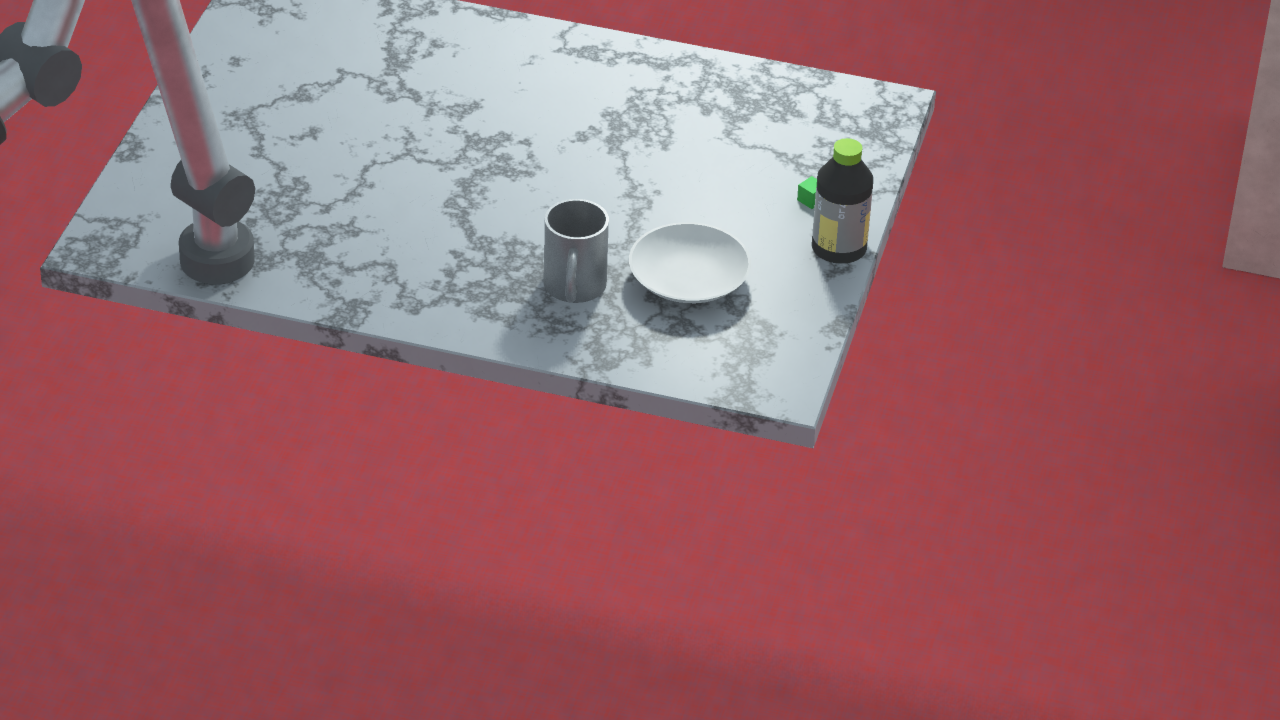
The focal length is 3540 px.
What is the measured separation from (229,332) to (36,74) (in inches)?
66.07

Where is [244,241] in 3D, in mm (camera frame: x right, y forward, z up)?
(-417, 3724, 125)

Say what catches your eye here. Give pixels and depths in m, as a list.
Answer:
- bottle (842, 205): 3.731 m
- mug (575, 250): 3.667 m

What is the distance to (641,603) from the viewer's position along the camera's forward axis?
182.03 inches

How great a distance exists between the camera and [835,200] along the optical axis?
372.9 centimetres

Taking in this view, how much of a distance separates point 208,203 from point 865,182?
688mm

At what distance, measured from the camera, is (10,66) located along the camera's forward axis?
335.1 centimetres

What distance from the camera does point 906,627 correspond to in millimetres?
4606

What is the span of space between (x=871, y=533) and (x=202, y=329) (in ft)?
3.300

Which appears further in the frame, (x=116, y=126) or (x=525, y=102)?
(x=116, y=126)

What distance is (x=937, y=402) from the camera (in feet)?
16.203

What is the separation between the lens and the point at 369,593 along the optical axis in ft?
15.162

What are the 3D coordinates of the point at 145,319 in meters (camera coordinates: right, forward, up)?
(-0.702, 5.017, 0.057)

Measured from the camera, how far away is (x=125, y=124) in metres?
5.354

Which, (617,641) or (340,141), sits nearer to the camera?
(340,141)

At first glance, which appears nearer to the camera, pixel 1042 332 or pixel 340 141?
pixel 340 141

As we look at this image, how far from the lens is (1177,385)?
4982mm

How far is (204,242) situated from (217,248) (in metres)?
0.015
